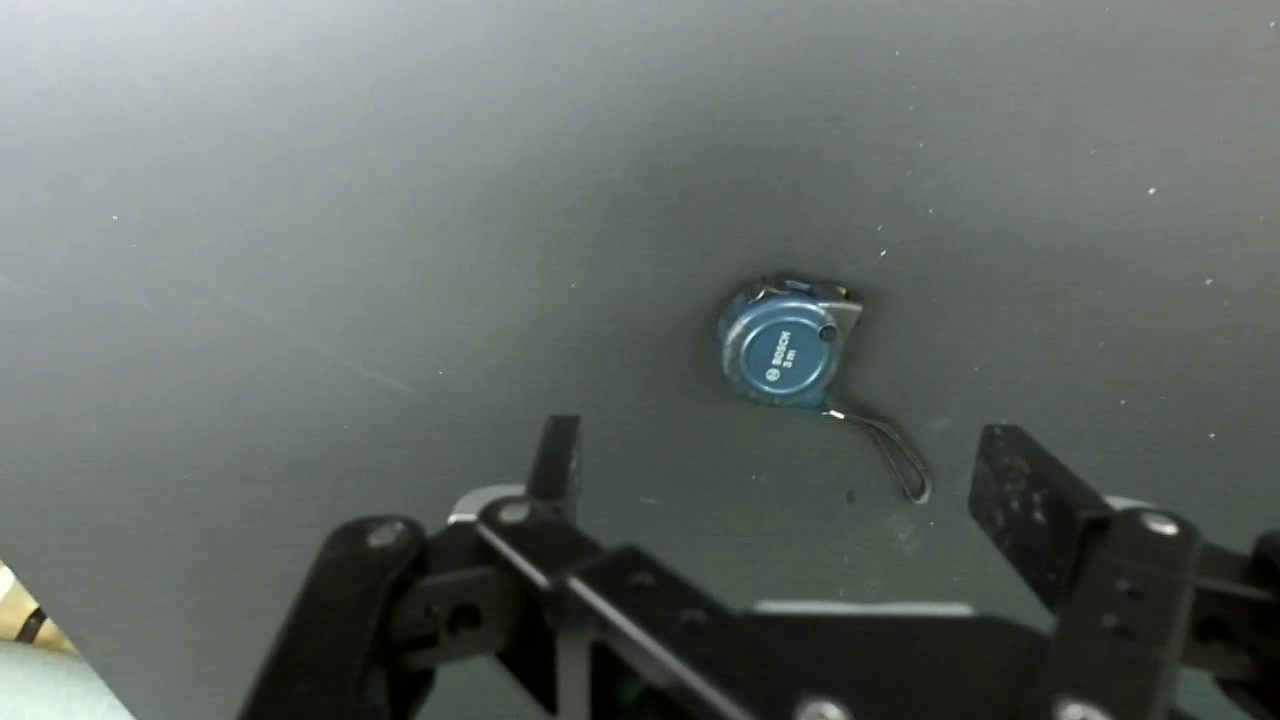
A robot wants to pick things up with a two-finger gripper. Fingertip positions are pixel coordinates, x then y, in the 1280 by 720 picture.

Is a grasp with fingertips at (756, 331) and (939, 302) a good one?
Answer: No

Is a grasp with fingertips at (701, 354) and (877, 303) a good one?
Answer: Yes

